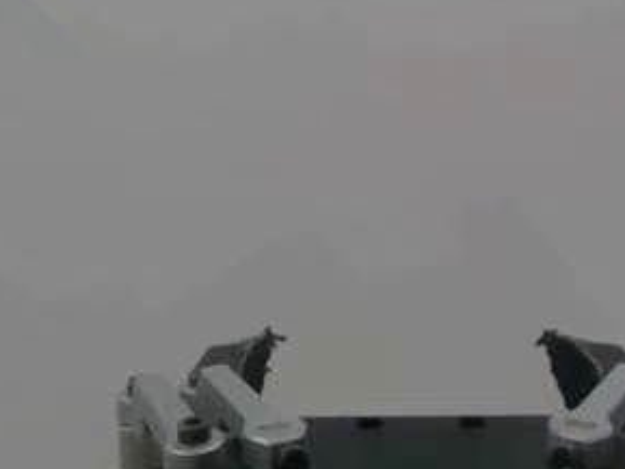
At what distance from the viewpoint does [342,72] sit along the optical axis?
64.4 cm

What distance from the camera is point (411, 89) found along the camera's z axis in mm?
649

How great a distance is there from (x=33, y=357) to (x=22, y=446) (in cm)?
6.8

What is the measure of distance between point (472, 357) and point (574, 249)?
140 millimetres

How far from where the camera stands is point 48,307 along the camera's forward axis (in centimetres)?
60.2

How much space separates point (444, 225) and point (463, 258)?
3.4 cm

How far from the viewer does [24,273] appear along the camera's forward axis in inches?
23.72

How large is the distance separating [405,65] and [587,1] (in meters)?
0.206

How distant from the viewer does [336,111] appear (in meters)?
0.640

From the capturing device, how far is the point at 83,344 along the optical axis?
602 millimetres

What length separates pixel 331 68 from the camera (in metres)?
0.644

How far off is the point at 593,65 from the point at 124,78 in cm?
44.4

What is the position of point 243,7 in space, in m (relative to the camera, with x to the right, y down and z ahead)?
(-0.062, -0.206, 0.640)

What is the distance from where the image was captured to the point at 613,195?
0.655 m

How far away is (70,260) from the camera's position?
1.988ft

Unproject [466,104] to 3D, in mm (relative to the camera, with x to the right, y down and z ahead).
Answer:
(145, -122, 654)

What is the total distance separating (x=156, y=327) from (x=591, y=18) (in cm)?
50.6

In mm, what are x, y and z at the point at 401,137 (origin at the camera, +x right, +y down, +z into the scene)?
(82, -89, 643)
